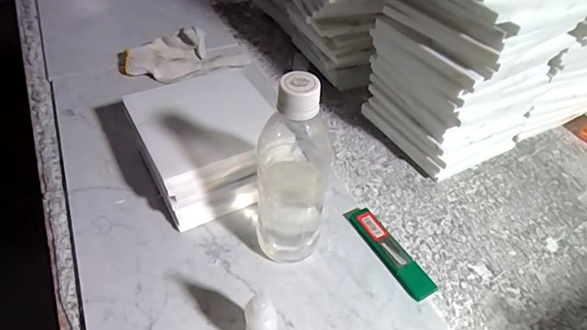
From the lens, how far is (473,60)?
41.8 centimetres

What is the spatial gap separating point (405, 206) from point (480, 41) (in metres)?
0.204

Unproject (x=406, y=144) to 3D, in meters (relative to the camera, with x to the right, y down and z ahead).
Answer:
(0.151, -0.027, 0.560)

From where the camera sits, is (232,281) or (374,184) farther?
(374,184)

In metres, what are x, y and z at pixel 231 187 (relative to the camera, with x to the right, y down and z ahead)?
(-0.068, 0.024, 0.457)

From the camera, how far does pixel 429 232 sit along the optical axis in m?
0.485

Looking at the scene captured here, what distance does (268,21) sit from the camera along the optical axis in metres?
0.820

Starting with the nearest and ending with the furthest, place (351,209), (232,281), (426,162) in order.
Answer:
(232,281)
(351,209)
(426,162)

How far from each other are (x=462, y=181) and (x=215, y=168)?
0.323 meters

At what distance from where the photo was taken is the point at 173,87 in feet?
1.700

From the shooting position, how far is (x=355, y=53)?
630 mm

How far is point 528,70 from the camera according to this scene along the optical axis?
47.0cm

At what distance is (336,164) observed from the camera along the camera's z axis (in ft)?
1.815

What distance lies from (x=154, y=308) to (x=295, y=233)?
5.90 inches

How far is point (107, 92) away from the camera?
628 millimetres

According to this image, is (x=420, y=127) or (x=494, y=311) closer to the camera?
(x=494, y=311)

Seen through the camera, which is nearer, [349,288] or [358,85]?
[349,288]

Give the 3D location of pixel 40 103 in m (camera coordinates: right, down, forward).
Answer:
(-0.366, -0.088, 0.605)

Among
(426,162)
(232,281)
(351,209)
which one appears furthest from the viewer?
(426,162)

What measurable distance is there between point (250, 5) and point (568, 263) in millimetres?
715

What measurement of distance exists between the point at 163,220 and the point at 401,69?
0.334m

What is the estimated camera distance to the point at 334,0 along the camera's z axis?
0.540m

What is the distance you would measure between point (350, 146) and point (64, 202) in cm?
36.3
